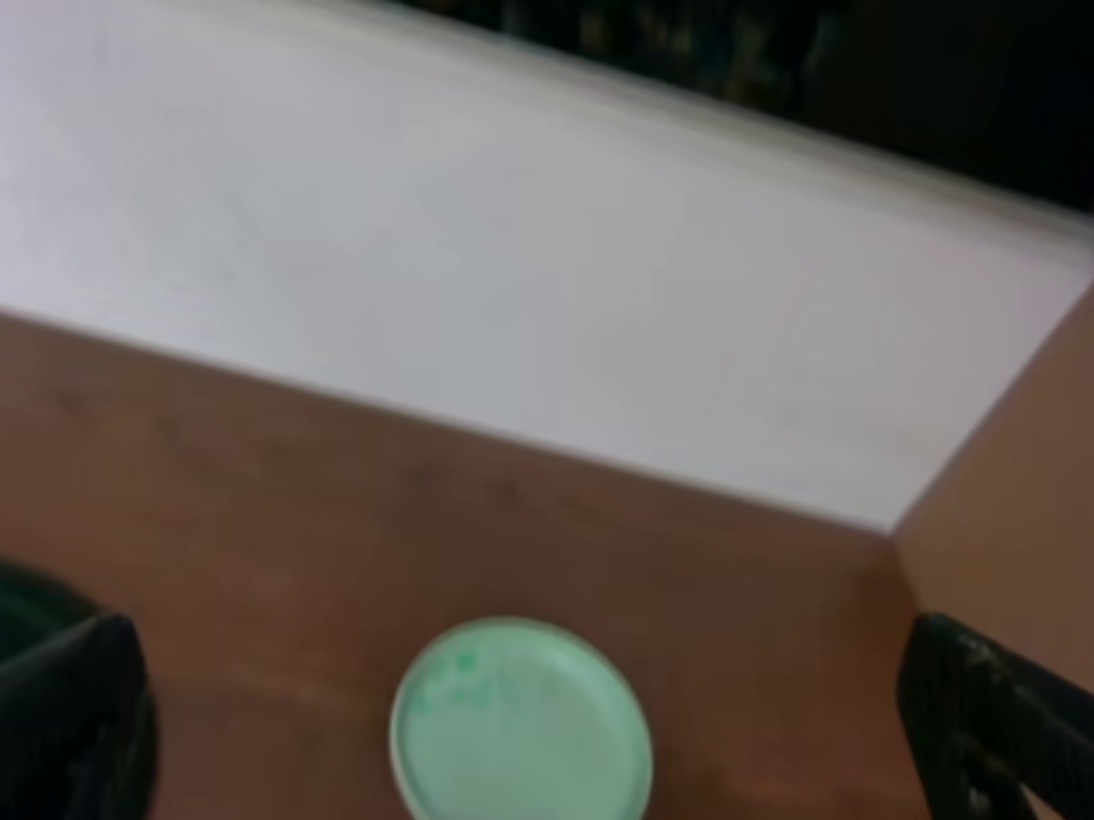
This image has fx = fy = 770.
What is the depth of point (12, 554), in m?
0.578
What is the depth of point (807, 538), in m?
0.856
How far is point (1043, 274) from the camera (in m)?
0.713
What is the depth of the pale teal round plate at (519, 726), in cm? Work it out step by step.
True size ≈ 18.9 cm
Edge pixels: (392, 722), (644, 722)
Size in the image = 644 - 392 = 252 px
Depth = focal length · true size / size in the image = 770 · 18.9 / 252 = 57.7 cm
